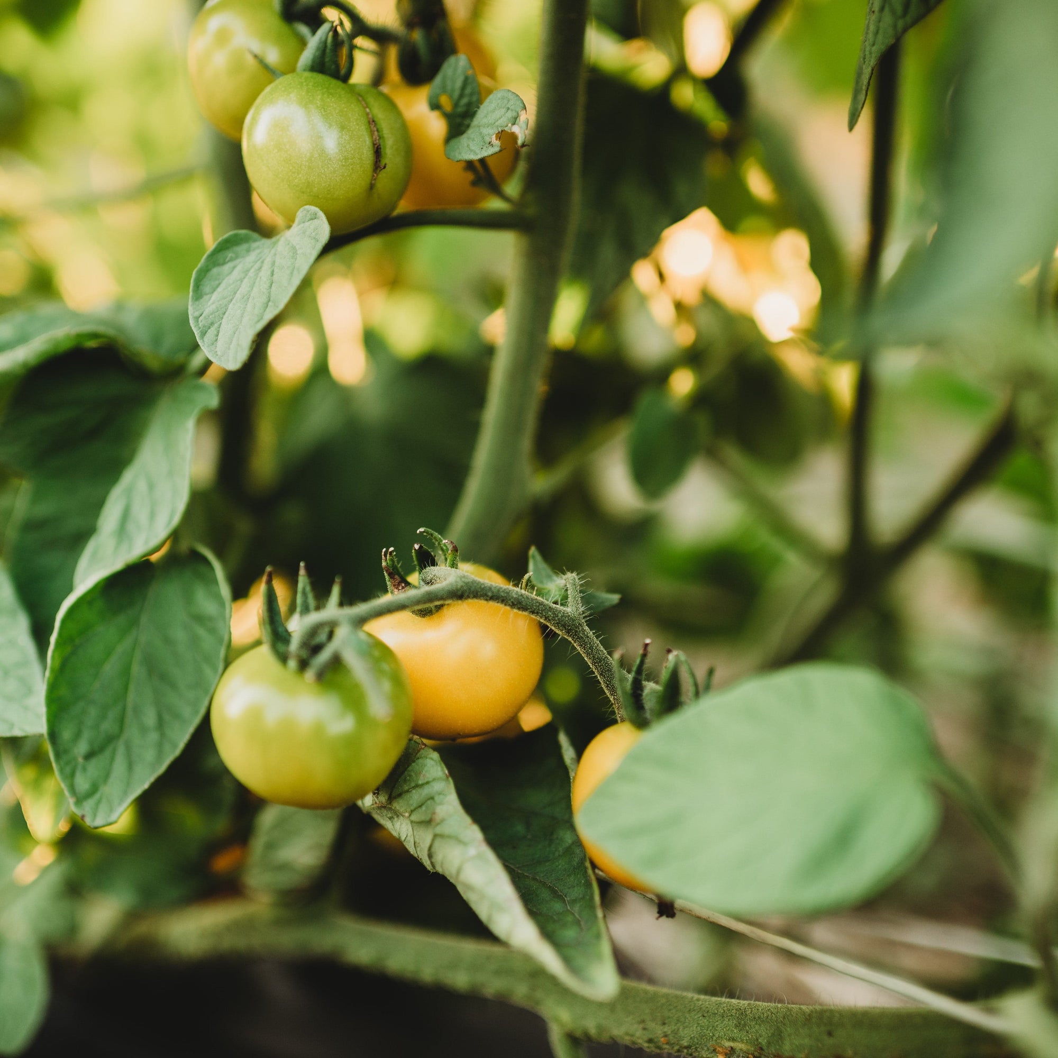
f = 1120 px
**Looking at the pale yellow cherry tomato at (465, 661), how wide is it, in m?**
About 0.04 m, judging by the image.

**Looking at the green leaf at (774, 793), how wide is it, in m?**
About 0.04 m, judging by the image.

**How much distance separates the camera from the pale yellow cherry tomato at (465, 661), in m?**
0.25 m, roughly.

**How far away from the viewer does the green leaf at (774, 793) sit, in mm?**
Somewhere near 197 mm.

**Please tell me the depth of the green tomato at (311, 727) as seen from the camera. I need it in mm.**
221 mm.

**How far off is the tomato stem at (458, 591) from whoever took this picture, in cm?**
About 24 cm from the camera.

